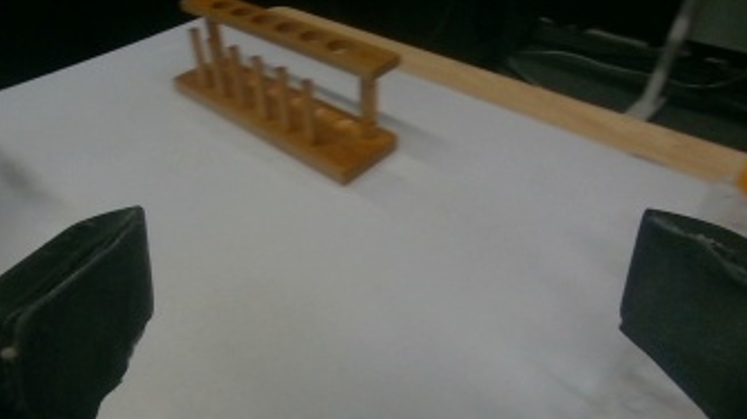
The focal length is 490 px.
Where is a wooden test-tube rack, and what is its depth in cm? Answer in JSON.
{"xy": [337, 139], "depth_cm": 40.3}
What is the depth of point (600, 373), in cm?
25.4
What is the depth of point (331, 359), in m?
0.267
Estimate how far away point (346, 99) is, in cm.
48.2
